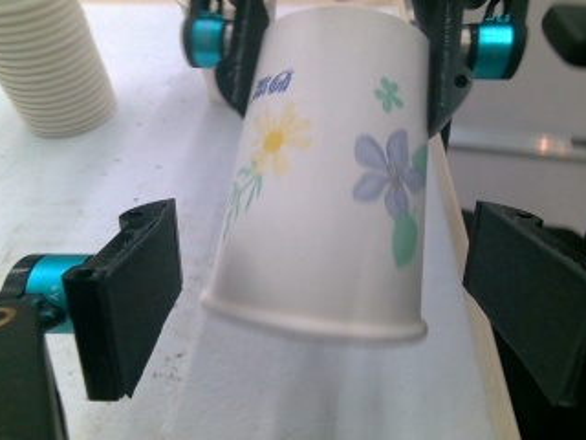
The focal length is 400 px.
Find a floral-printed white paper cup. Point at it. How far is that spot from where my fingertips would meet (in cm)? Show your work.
Where the fingertips would meet: pixel (321, 245), depth ≈ 11.4 cm
Floral-printed white paper cup: pixel (317, 275), depth ≈ 9.3 cm
Forward = object depth - fingertip depth = 9.3 - 11.4 = -2.1 cm
Right of the fingertips ≈ -0.3 cm
Down from the fingertips ≈ 0.6 cm
Distance = √(forward² + right² + down²) = √((-2.1)² + (-0.3)² + 0.6²) = 2.2 cm
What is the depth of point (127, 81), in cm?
35.5
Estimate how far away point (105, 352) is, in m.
0.072
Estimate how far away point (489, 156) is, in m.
1.181
